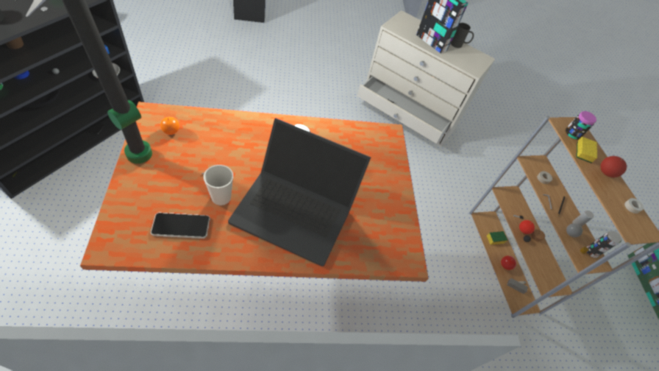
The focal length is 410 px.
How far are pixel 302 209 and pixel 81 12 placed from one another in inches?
30.05

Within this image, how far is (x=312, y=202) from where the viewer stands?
4.279 ft

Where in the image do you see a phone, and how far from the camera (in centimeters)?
[180,225], 119.6 centimeters

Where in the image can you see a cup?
(219, 179)

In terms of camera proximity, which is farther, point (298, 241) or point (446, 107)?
point (446, 107)

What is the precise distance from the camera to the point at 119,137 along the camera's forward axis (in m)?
2.25

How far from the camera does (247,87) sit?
2617 millimetres

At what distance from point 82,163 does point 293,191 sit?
1430 mm

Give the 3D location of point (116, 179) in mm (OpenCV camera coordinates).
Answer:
(-665, -20, 1265)

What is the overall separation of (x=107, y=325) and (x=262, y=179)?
3.256ft

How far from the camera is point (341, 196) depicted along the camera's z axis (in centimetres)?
129.4

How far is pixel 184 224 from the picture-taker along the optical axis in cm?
120.1

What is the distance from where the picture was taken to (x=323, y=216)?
1.28 metres

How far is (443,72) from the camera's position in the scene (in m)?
2.21

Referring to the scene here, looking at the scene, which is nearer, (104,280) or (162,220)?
(162,220)

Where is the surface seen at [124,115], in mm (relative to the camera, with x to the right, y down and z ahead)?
(-584, -198, 1154)

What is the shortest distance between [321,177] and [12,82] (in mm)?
1523

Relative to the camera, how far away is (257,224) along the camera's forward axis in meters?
1.23

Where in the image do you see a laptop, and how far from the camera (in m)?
(301, 192), 1.321 m
